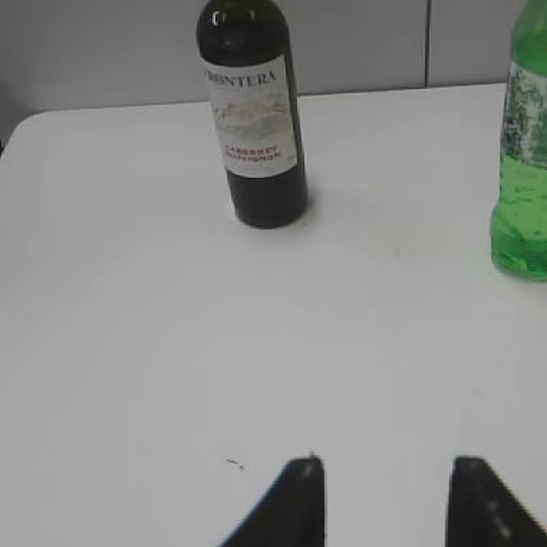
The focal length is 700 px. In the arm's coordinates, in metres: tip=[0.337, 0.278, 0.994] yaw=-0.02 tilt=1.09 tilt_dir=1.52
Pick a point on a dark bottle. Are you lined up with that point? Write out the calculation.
Dark bottle: at (244, 43)
Going straight down, the gripper lands: below the image
Error right in the image ≈ -0.079 m
Error up in the image ≈ 0.381 m
Image right, in the arm's axes = (cos(yaw), sin(yaw)) = (cos(-0.02), sin(-0.02)) = (1.000, -0.020)
Image up, in the arm's axes = (-sin(yaw), cos(yaw)) = (0.020, 1.000)
Move = error right × image right + error up × image up = -0.079 × (1.000, -0.020) + 0.381 × (0.020, 1.000) = (-0.071, 0.383) m
Goal = tip + move = (0.337, 0.278) + (-0.071, 0.383) = (0.266, 0.661) m
Length of the move = √((-0.071)² + 0.383²) = 0.390 m
Lined up (within 0.02 m)? 0.390 ≥ 0.02, so no
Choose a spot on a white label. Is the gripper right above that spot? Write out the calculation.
White label: at (250, 101)
Going straight down, the gripper lands: below the image
Error right in the image ≈ -0.076 m
Error up in the image ≈ 0.374 m
Image right, in the arm's axes = (cos(yaw), sin(yaw)) = (cos(-0.02), sin(-0.02)) = (1.000, -0.020)
Image up, in the arm's axes = (-sin(yaw), cos(yaw)) = (0.020, 1.000)
Move = error right × image right + error up × image up = -0.076 × (1.000, -0.020) + 0.374 × (0.020, 1.000) = (-0.069, 0.376) m
Goal = tip + move = (0.337, 0.278) + (-0.069, 0.376) = (0.268, 0.654) m
Length of the move = √((-0.069)² + 0.376²) = 0.382 m
Lined up (within 0.02 m)? 0.382 ≥ 0.02, so no
